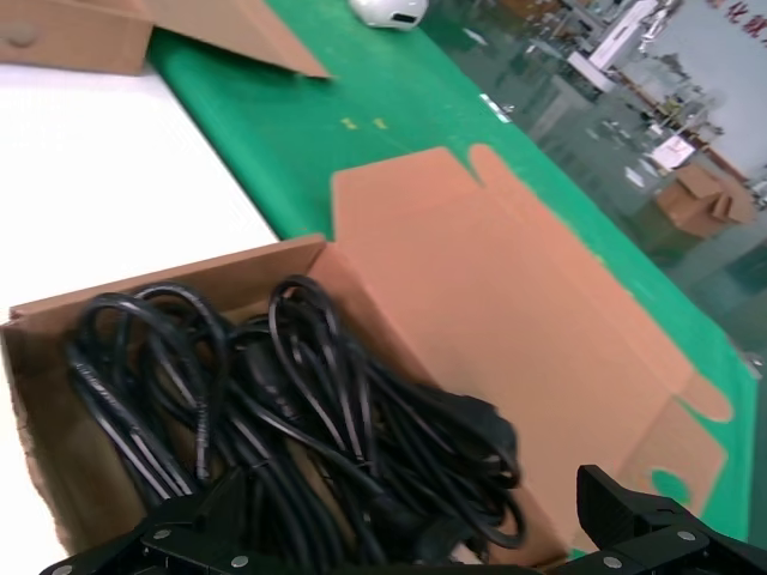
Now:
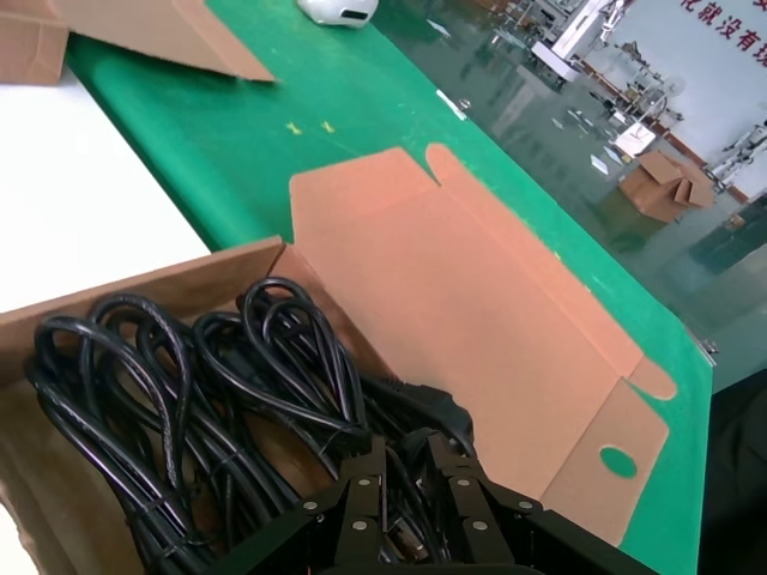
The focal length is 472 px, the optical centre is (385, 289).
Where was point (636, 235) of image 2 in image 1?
[672, 250]
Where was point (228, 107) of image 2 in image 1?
[288, 101]
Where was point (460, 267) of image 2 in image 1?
[512, 260]
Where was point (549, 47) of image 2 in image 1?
[586, 57]
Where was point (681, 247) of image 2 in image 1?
[717, 264]
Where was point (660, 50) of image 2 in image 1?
[702, 64]
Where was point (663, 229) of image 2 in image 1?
[700, 245]
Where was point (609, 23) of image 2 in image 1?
[649, 34]
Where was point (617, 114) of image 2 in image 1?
[654, 126]
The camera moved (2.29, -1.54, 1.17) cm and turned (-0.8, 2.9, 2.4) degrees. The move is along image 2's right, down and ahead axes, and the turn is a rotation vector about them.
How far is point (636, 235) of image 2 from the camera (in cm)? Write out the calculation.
In image 1: (672, 250)
Lens distortion: small
Corrected for the turn = (672, 250) rotated by (0.8, -2.9, -2.4) degrees = (639, 233)
Parallax in x = 639 − 636 = 3 px, too small to triangulate
Depth by eye ≈ 323.0 cm
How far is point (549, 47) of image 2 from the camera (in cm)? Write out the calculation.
In image 1: (586, 57)
Lens distortion: small
Corrected for the turn = (586, 57) rotated by (0.8, -2.9, -2.4) degrees = (550, 46)
Parallax in x = 550 − 549 = 1 px, too small to triangulate
Depth by eye ≈ 502.5 cm
